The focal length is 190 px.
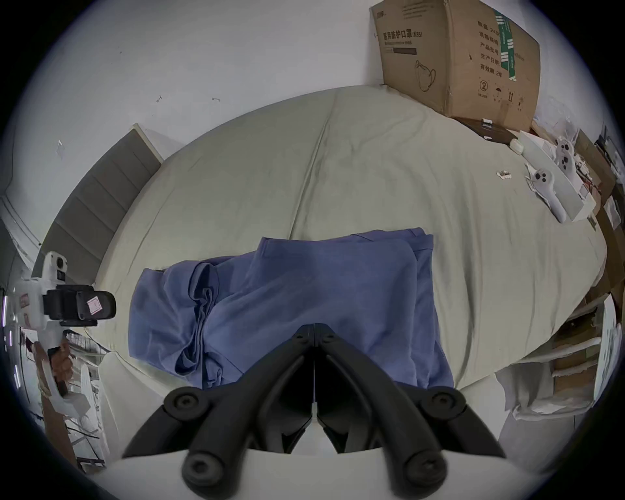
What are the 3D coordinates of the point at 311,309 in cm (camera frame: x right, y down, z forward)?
(-0.1, 5.4, 16.3)

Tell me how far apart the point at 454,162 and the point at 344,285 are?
1.045 feet

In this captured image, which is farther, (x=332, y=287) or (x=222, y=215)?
(x=222, y=215)

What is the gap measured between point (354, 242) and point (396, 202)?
0.101 m

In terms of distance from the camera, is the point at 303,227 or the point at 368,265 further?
the point at 303,227

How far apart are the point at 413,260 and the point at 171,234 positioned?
0.458 meters

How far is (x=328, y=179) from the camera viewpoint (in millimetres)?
291

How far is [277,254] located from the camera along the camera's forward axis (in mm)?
205

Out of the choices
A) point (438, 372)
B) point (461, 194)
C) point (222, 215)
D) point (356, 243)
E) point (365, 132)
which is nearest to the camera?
point (438, 372)

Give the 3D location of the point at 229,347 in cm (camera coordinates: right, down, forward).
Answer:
(-8.7, 10.2, 16.6)

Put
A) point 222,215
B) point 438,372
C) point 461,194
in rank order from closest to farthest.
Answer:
point 438,372 → point 461,194 → point 222,215

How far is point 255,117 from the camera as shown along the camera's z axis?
0.687m

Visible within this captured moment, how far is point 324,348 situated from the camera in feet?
0.257

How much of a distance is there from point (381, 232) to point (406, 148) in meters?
0.229

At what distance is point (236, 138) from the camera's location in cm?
55.3

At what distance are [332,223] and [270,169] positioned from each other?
21.0 centimetres

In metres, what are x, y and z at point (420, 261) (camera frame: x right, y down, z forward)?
(0.109, 0.011, 0.167)

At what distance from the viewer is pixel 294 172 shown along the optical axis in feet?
1.066

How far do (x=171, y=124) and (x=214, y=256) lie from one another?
1206 millimetres

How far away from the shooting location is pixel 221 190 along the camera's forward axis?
365mm

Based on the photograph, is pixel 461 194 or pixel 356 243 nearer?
pixel 356 243

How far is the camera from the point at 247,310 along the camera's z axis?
0.586 feet

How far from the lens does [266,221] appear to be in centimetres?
27.2
